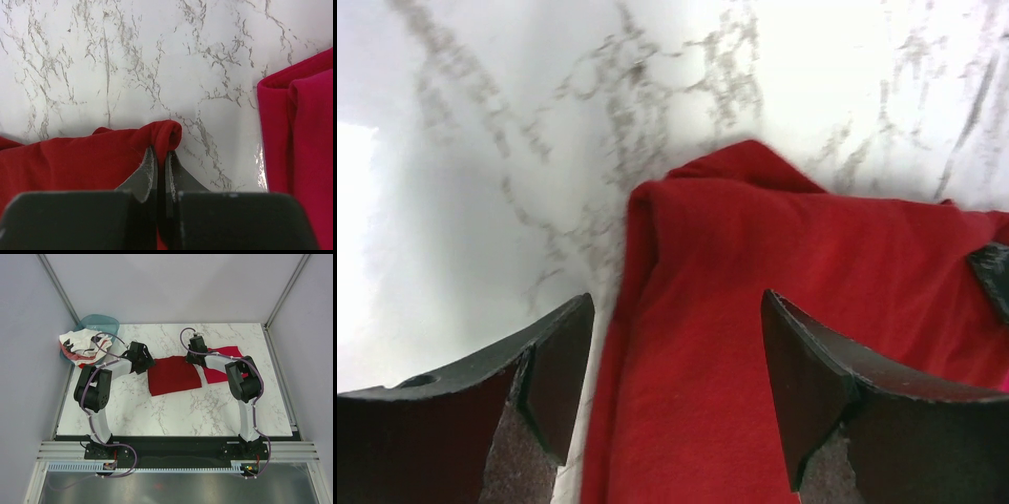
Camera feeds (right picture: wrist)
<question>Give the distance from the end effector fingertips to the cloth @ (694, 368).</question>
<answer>1.3 inches</answer>
